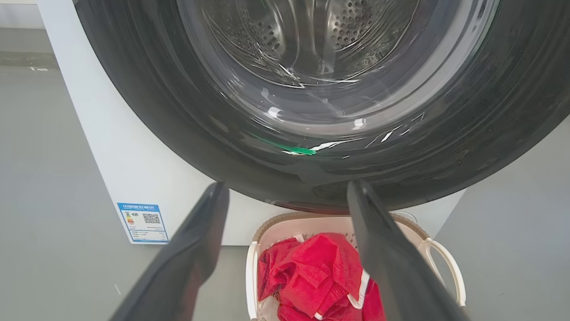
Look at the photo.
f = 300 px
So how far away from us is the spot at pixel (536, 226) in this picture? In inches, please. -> 30
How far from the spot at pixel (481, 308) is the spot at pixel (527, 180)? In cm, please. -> 57
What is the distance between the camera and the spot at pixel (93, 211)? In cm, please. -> 61
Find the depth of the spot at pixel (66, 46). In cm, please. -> 32
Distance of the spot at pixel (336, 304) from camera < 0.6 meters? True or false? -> true
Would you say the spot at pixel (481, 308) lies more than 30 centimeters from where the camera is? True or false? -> true
